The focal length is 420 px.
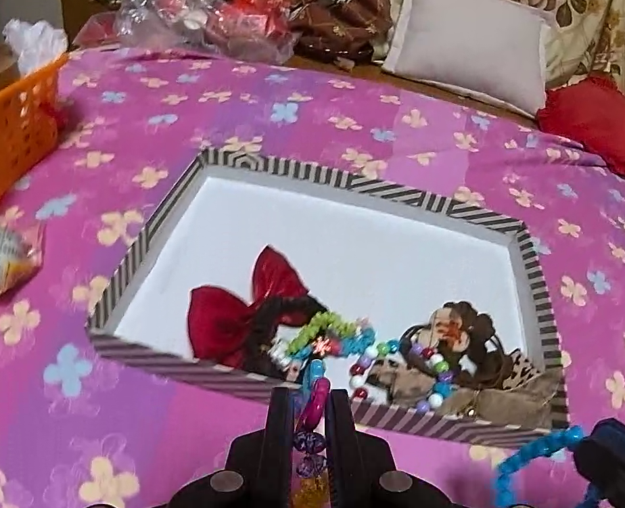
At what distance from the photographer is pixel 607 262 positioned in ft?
1.420

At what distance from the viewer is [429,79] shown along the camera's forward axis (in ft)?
2.823

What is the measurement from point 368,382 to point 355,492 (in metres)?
0.203

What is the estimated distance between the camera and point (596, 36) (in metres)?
0.809

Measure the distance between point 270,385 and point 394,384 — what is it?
0.271 ft

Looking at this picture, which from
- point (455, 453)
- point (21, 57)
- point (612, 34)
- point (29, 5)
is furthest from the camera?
point (29, 5)

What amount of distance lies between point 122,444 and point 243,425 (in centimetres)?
7.9

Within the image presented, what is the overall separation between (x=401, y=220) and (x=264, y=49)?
0.541 m

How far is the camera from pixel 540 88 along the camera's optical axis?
2.796ft

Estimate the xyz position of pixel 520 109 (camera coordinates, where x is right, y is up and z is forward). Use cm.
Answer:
(48.1, 34.8, 84.9)

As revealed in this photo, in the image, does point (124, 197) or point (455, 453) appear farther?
point (124, 197)

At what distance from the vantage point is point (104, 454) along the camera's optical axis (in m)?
0.209

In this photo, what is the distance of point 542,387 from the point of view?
25.0 cm

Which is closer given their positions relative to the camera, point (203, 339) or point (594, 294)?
point (203, 339)

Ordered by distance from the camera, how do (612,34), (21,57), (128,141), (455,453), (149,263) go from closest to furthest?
(455,453), (149,263), (21,57), (128,141), (612,34)

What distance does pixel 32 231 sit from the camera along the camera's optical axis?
1.028 feet

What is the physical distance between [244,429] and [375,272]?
0.173 meters

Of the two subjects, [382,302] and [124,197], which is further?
[124,197]

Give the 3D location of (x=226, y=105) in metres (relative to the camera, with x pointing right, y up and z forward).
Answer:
(-0.119, 0.214, 0.559)

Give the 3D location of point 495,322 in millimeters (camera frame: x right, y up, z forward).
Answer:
(156, -55, 328)

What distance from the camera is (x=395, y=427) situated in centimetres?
24.1

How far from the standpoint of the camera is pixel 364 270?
349 millimetres

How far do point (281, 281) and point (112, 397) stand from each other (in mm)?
144
